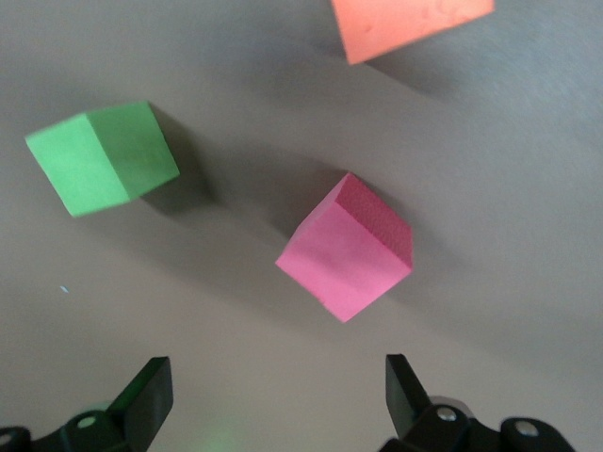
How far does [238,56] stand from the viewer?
0.783 feet

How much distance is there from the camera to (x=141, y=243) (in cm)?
33.7

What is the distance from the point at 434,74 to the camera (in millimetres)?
211

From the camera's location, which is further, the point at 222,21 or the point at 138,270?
the point at 138,270

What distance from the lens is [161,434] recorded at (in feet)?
1.57

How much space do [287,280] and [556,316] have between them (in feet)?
0.65

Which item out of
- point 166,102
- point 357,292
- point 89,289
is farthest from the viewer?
point 89,289

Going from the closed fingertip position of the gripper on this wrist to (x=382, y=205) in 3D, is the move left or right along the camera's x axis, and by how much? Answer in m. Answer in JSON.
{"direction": "right", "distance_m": 0.063}

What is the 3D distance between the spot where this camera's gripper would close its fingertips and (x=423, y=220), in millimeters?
142

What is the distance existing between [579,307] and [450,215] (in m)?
0.11

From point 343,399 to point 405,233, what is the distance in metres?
0.20

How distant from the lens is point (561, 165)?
0.21m

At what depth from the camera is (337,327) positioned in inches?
12.33

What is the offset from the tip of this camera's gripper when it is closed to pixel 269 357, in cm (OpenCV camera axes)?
(-2.2, 6.7, 19.0)

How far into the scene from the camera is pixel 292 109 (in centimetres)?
24.4

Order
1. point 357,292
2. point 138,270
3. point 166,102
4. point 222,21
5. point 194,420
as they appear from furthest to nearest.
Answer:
1. point 194,420
2. point 138,270
3. point 166,102
4. point 222,21
5. point 357,292

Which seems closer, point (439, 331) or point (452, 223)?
point (452, 223)

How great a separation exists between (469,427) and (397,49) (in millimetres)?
195

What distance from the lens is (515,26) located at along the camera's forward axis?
0.625 ft

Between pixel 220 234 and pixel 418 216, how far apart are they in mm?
160

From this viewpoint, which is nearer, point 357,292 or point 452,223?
point 357,292

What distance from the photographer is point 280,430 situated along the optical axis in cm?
40.0

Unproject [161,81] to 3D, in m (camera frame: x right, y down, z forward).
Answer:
(-0.103, -0.106, 0.262)

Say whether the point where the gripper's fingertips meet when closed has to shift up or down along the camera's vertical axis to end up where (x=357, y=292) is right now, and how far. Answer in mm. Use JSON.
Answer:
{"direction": "up", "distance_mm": 23}

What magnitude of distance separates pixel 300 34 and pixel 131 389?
0.21 m

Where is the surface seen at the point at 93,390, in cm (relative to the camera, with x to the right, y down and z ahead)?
(-27.9, 21.7, 48.0)

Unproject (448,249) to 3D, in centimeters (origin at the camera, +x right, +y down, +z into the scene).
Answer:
(10.0, 1.5, 25.4)
